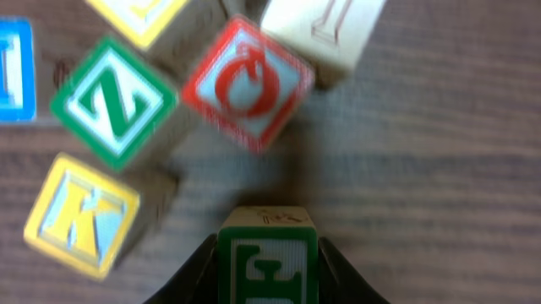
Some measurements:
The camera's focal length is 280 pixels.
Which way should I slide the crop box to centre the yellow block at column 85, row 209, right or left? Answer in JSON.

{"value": "left"}

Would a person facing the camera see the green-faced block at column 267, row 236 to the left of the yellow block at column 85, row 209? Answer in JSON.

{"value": "yes"}

